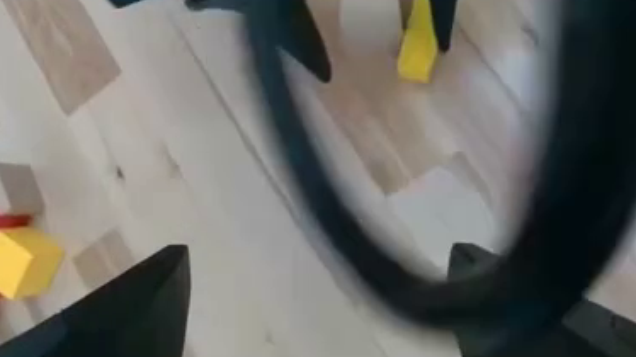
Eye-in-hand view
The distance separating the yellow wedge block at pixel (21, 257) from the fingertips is 25.0 centimetres.
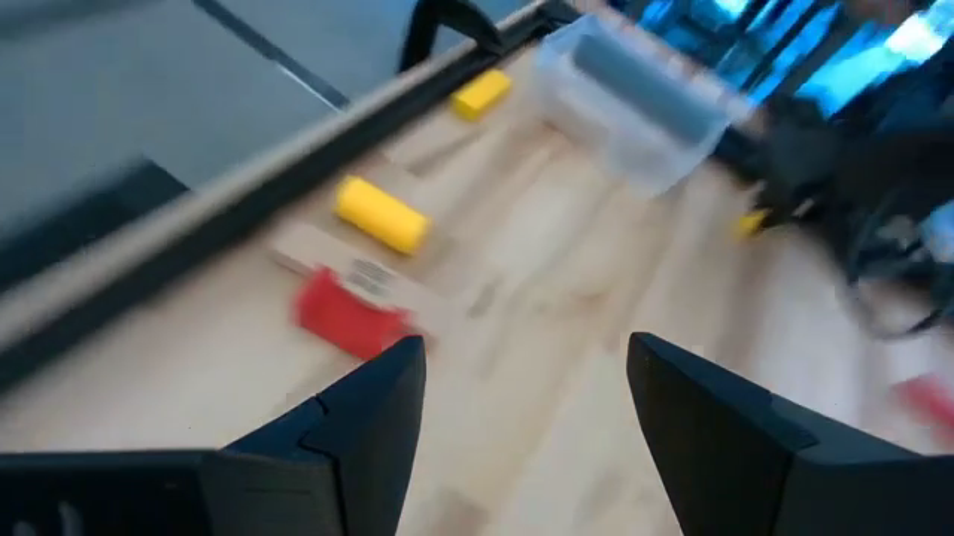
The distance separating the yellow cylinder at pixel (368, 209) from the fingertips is 24.2 centimetres.
